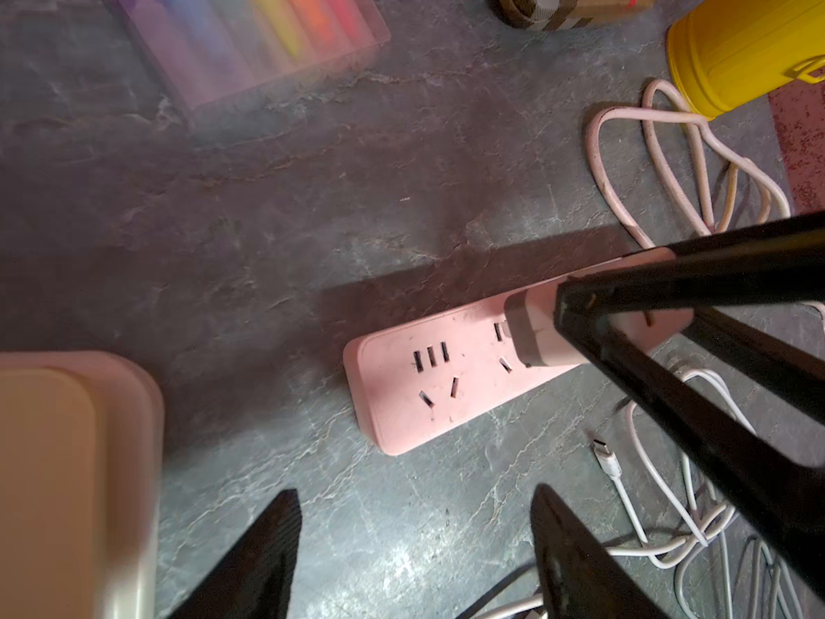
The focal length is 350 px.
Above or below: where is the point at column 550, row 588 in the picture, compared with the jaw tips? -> below
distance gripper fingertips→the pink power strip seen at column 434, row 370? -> ~5.3 cm
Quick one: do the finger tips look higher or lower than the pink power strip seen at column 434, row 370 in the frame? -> lower
